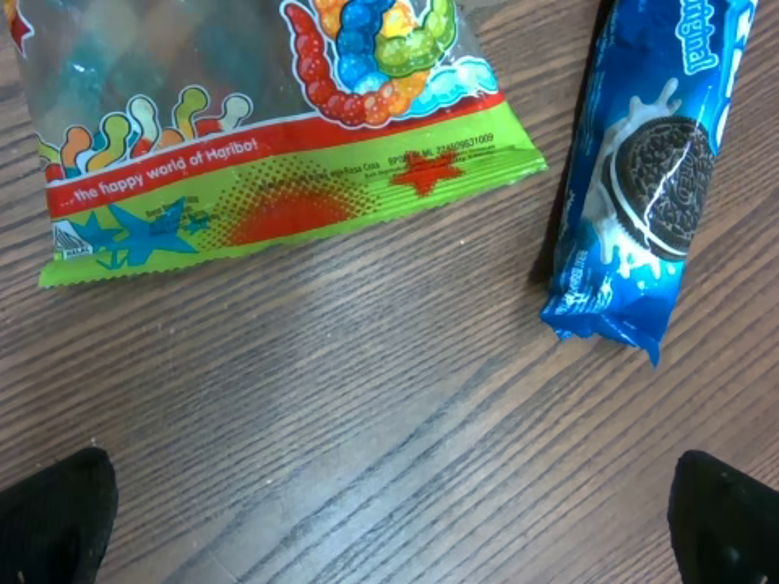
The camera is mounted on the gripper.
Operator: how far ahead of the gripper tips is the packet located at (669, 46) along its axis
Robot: roughly 12.5 cm
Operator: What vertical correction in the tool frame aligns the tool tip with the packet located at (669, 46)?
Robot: 6.9 cm up
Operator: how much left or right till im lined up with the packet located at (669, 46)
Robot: 9.7 cm to the right
